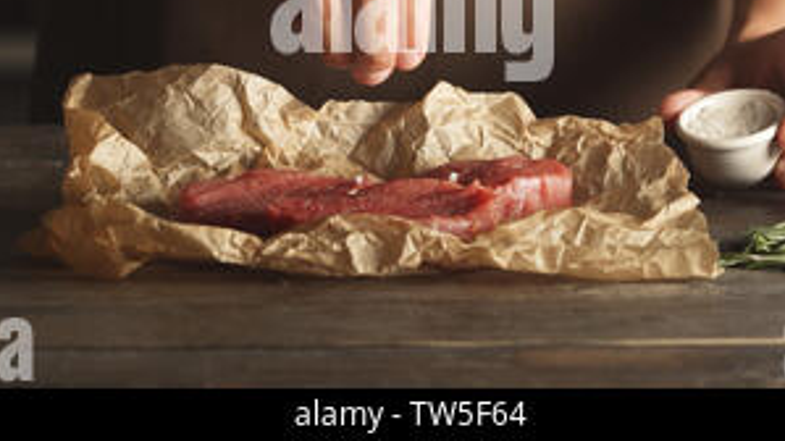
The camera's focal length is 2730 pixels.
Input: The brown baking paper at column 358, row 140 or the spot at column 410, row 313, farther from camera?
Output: the brown baking paper at column 358, row 140
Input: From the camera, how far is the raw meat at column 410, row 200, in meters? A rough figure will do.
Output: 1.43m
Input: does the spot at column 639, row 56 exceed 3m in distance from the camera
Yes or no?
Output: no
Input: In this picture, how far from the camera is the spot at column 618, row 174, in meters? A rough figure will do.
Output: 1.51m
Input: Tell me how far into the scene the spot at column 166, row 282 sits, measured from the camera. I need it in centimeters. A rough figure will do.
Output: 137cm
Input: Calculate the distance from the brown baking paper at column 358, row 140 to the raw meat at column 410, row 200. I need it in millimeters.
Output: 161mm
